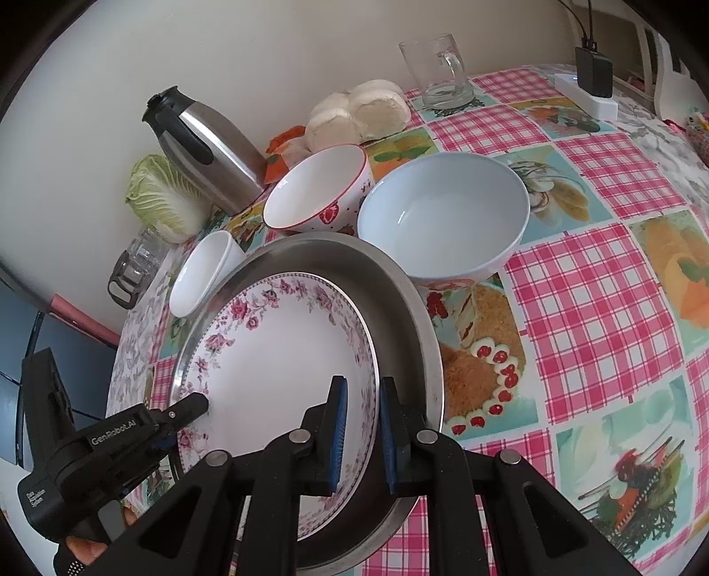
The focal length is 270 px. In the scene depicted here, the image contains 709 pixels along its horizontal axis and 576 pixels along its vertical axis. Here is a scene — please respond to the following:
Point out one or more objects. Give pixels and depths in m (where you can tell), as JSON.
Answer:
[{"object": "large pale blue bowl", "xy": [448, 212], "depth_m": 0.187}, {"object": "power strip", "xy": [602, 109]}, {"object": "strawberry-print bowl", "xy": [319, 190], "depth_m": 0.262}, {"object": "small white bowl", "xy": [199, 275], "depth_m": 0.311}, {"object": "steel thermos jug", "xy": [204, 146], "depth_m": 0.287}, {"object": "cabbage", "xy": [163, 195], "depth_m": 0.386}]

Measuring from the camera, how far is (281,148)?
376mm

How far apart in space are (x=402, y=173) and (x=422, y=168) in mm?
16

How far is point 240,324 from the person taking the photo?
210 millimetres

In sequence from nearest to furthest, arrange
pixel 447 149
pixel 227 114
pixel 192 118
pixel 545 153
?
1. pixel 545 153
2. pixel 447 149
3. pixel 192 118
4. pixel 227 114

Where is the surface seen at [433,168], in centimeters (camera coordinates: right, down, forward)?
(5.7, -11.1, 18.5)

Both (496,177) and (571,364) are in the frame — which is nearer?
(571,364)

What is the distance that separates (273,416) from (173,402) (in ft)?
0.36

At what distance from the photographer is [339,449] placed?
3.19 inches

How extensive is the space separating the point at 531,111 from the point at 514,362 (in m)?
0.33

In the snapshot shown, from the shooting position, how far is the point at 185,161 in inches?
13.03

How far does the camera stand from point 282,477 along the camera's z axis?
0.193 feet

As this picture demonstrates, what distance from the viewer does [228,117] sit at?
42.3 centimetres

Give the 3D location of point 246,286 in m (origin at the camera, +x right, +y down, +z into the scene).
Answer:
(-0.094, -0.021, 0.214)

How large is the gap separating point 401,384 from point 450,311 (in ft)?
0.27

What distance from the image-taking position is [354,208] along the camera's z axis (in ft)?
0.68

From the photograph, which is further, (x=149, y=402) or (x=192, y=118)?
(x=149, y=402)

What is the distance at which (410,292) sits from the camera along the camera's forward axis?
0.13 metres
